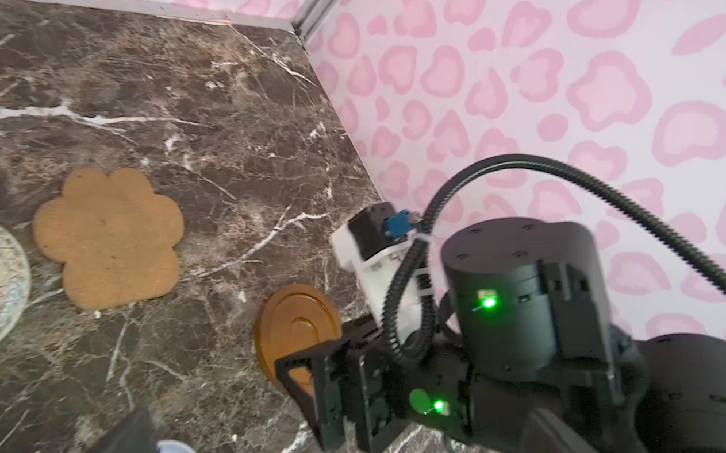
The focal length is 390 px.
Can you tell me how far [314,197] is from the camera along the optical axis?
0.517 m

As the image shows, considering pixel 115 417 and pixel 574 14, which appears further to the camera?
pixel 574 14

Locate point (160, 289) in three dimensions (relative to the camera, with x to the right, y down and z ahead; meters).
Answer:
(-0.181, 0.052, 0.334)

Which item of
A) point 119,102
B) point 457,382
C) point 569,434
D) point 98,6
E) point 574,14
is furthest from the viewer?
point 574,14

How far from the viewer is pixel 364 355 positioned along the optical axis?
0.814 ft

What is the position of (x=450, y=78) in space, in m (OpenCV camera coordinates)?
(0.130, -0.211, 0.588)

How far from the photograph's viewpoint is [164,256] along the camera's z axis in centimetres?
34.6

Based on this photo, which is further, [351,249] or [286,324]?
[286,324]

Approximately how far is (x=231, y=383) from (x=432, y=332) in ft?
0.673

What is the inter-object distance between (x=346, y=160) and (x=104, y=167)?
1.101 ft

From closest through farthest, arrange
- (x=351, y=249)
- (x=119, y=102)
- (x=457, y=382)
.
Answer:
(x=457, y=382)
(x=351, y=249)
(x=119, y=102)

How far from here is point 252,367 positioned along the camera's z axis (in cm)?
37.1

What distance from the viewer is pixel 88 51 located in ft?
1.233

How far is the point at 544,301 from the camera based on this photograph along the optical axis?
18.4cm

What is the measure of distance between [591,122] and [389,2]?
0.340m

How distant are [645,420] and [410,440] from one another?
0.338 m

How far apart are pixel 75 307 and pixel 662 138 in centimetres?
62.1

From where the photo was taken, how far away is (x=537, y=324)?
0.186 meters

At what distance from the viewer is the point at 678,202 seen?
0.482m

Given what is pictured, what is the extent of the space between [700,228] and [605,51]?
8.76 inches

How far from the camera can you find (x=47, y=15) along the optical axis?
1.182 ft

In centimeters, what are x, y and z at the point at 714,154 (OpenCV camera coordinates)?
(38.5, -7.6, 45.1)
